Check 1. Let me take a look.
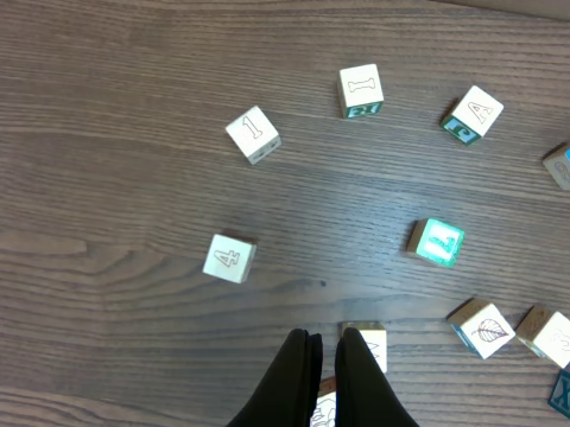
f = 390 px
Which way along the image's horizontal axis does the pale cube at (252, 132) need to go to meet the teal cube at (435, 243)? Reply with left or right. right
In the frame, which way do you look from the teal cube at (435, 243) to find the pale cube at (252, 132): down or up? up
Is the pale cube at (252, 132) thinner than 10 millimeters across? no
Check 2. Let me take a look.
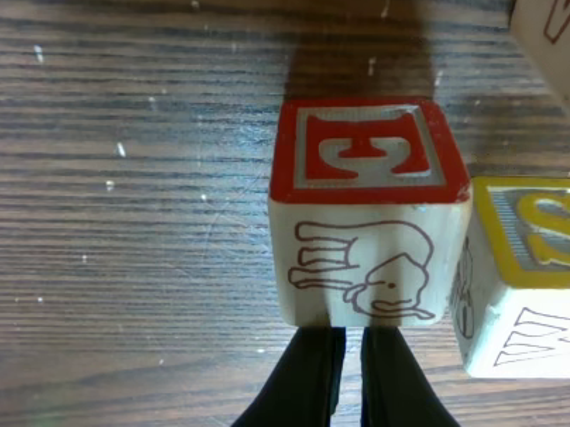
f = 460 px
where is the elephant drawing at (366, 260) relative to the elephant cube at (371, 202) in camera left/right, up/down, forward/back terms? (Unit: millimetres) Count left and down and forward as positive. 0, 9, 6
